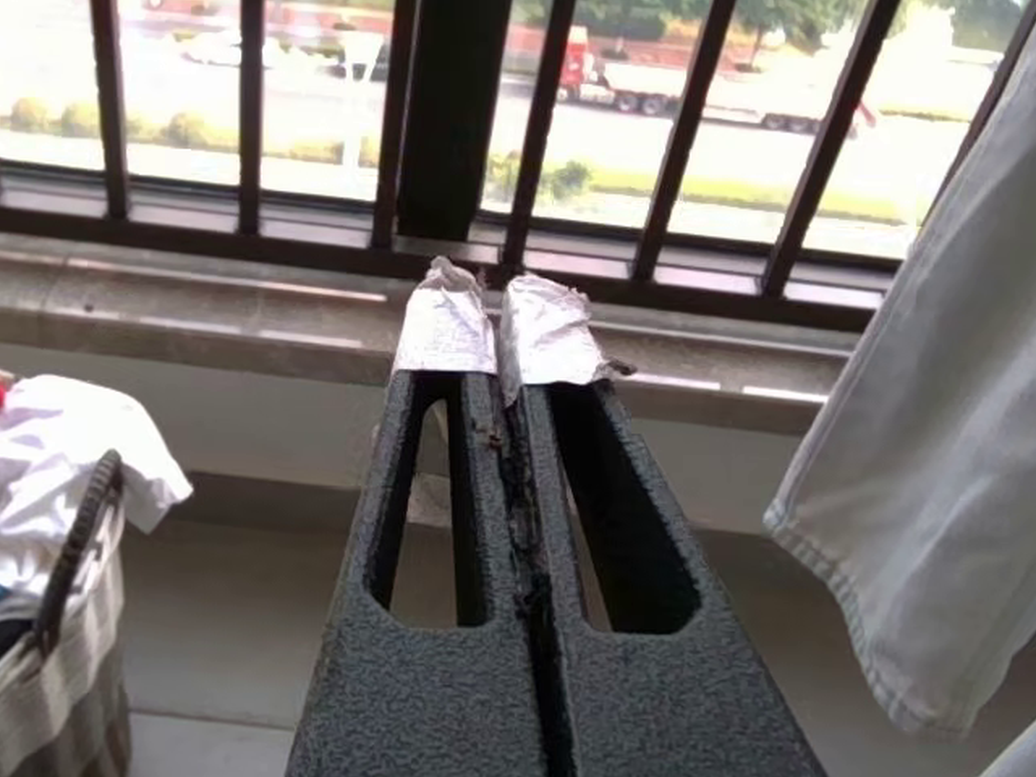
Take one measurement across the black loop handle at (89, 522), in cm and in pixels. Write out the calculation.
Physical size ≈ 12.6 cm
Edge pixels: (38, 646), (118, 454)
Size in the image = √((118 − 38)² + (646 − 454)²) = 208 px
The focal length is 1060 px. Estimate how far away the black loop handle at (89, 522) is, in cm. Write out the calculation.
Depth = focal length × physical size ÷ size in the image = 1060 × 12.6 ÷ 208 = 64.2 cm
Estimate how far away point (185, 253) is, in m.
1.05
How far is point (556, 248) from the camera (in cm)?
104.3
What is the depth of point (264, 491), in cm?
114.1
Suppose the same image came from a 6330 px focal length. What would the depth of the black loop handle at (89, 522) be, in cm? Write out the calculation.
Depth = focal length × physical size ÷ size in the image = 6330 × 12.6 ÷ 208 = 383.5 cm
